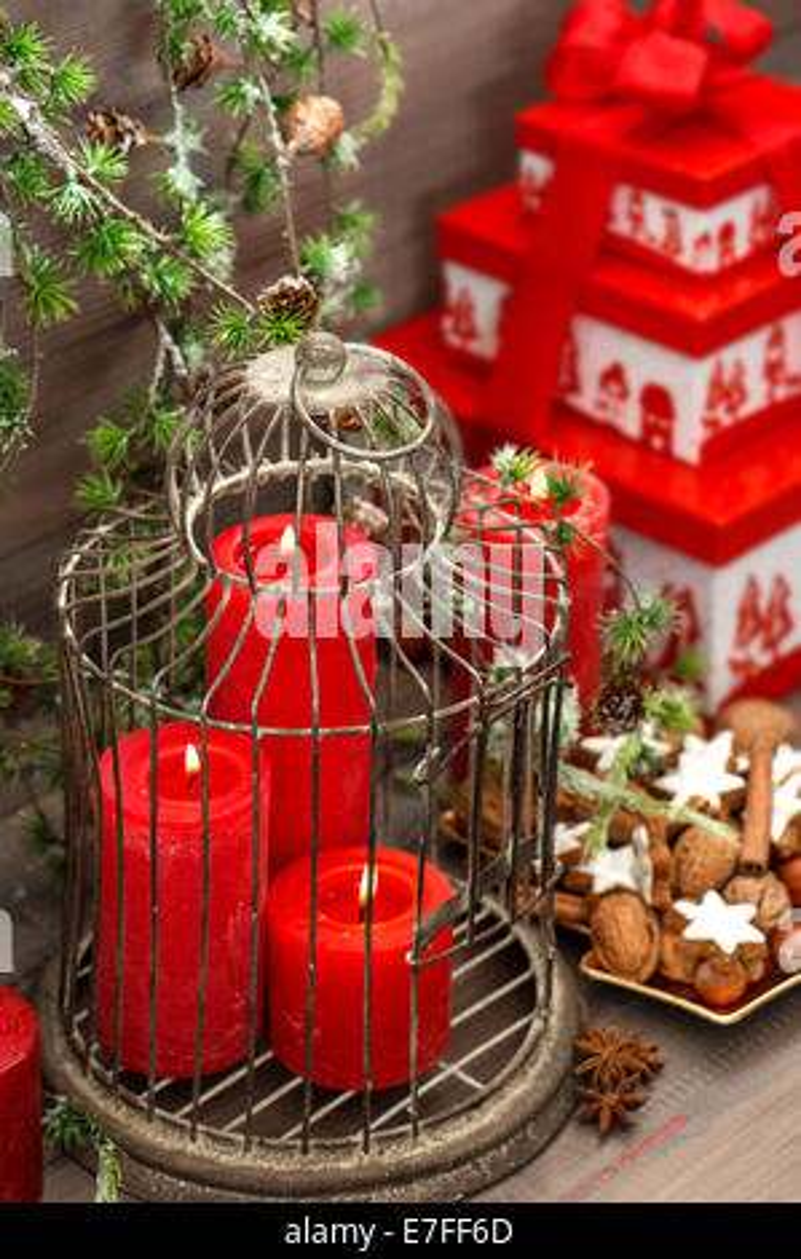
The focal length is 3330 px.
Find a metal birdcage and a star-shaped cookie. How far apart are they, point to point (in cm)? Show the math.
Metal birdcage: pixel (317, 802), depth ≈ 136.3 cm
Star-shaped cookie: pixel (719, 922), depth ≈ 144.6 cm
Offset across the image ≈ 18.2 cm
Depth offset = 144.6 − 136.3 = 8.3 cm
Total distance = √(offset across the image² + depth offset²) = √(18.2² + 8.3²) = 20.0 cm
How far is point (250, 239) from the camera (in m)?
1.54
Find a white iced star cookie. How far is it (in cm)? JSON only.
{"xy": [703, 772], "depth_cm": 154.0}
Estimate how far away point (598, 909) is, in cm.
146.7
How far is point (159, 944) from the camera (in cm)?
137.5
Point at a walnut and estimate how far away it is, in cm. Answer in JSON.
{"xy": [625, 936], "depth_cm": 144.9}
